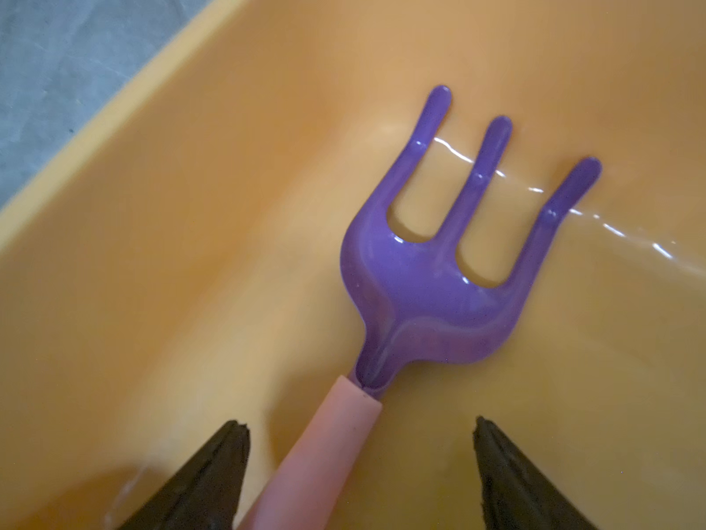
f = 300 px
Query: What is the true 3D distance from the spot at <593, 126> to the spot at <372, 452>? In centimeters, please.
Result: 12.9 centimeters
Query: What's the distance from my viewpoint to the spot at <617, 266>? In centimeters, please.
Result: 11.6 centimeters
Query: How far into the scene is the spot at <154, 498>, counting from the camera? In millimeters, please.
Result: 65 millimeters
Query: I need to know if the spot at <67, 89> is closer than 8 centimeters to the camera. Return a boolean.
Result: false
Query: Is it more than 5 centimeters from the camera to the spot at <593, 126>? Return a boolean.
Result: true
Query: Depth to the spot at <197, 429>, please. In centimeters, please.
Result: 11.0 centimeters
